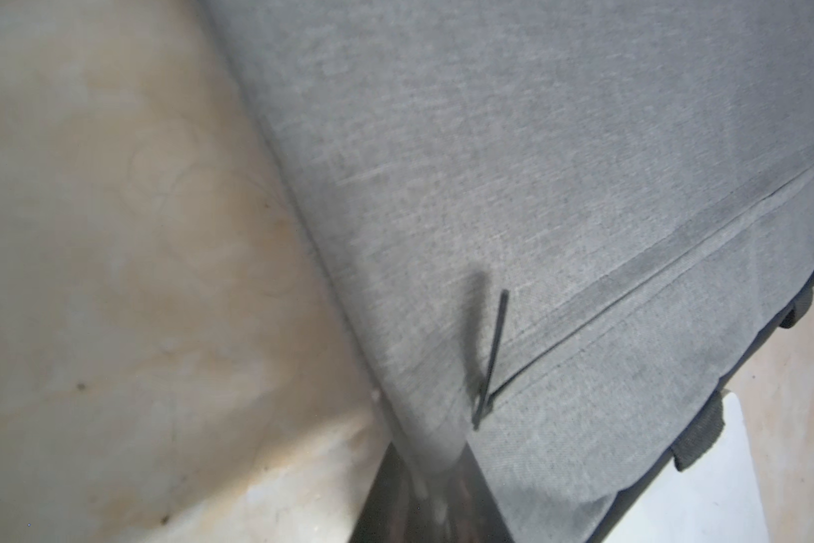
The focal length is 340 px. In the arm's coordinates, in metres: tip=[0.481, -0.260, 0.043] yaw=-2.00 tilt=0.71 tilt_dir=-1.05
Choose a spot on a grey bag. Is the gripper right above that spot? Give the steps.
Grey bag: at (569, 124)
Going straight down, the gripper lands at: (386, 415)
Error right in the image ≈ 0.049 m
Error up in the image ≈ 0.090 m
Image right, in the arm's axes = (cos(yaw), sin(yaw)) = (cos(-2.00), sin(-2.00)) = (-0.416, -0.909)
Image up, in the arm's axes = (-sin(yaw), cos(yaw)) = (0.909, -0.416)
Move = error right · image right + error up · image up = 0.049 · (-0.416, -0.909) + 0.090 · (0.909, -0.416) = (0.061, -0.082) m
Target = tip + move = (0.481, -0.260) + (0.061, -0.082) = (0.542, -0.342) m
Length of the move = √(0.061² + (-0.082)²) = 0.102 m
Lined up (within 0.02 m)? 0.102 ≥ 0.02, so no
